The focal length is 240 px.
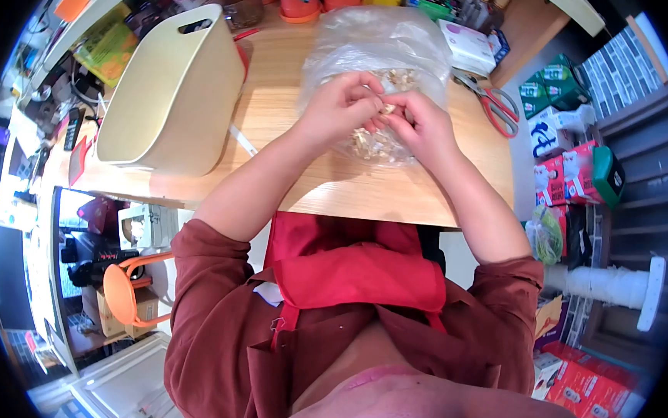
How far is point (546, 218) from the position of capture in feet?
2.630

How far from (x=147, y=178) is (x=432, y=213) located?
50.7cm

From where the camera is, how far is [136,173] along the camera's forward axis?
1.126 feet

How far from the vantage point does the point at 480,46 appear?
294 mm

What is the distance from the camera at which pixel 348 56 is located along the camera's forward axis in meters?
0.225

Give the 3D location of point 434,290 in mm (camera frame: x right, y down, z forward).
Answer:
(125, 102, 263)

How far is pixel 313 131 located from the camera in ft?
0.799

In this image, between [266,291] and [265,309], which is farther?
[266,291]

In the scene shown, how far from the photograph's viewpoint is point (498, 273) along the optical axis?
0.261 meters

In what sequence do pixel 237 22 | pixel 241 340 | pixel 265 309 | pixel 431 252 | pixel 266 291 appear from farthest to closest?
pixel 431 252 > pixel 237 22 > pixel 266 291 > pixel 265 309 > pixel 241 340

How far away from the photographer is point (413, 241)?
56.6 cm

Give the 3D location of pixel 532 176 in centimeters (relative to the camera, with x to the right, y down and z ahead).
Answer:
(125.6, -20.4, 109.6)

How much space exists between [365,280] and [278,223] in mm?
362

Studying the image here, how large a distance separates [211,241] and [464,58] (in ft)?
1.612

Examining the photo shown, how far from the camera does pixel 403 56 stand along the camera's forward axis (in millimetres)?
231

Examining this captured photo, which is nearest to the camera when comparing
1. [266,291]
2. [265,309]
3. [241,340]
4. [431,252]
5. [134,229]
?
[241,340]

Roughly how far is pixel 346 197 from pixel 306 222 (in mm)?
266

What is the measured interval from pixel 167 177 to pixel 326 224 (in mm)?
383

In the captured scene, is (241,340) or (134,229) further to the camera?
(134,229)

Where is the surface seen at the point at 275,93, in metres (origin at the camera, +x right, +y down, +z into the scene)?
(-0.098, -0.191, 0.349)

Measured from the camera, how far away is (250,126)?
1.127ft

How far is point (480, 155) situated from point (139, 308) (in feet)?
4.679

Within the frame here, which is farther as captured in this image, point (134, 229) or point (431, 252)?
point (134, 229)
